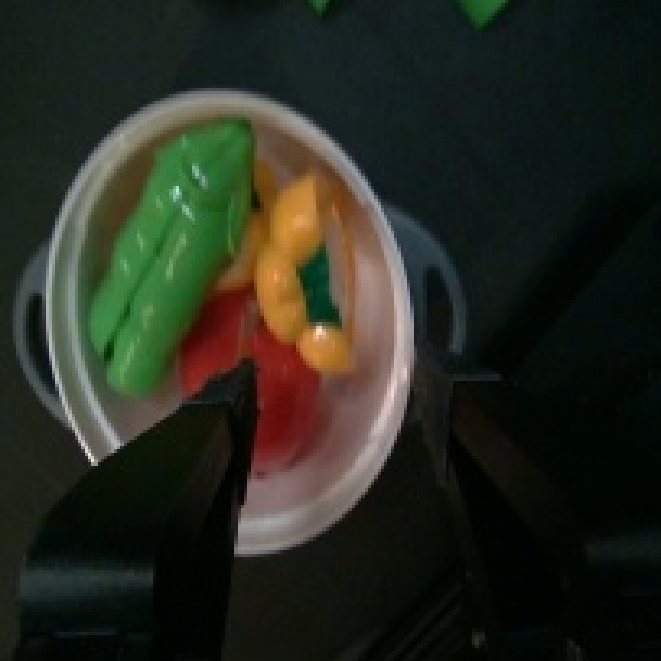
Operator: Along the viewing direction, how far away is the pot located at (232, 307)?
[A] 6 in
[B] 3 in
Robot: A
Operator: Find the depth of the spot at (268, 447).
[A] 7 in
[B] 14 in
Robot: A
Operator: Of the spot at (1, 538) and the spot at (564, 363), which one is farther from the camera?
[A] the spot at (564, 363)
[B] the spot at (1, 538)
Robot: B
Operator: What's the range from the camera to the spot at (27, 353)?
[A] 10 in
[B] 6 in
Robot: B
Operator: The spot at (105, 405) closer than 3 in to the lens?
[A] Yes
[B] No
Robot: B
Operator: Estimate the distance from the camera to the spot at (656, 196).
[A] 8 in
[B] 3 in
[C] 1 in
[D] 2 in
Robot: A
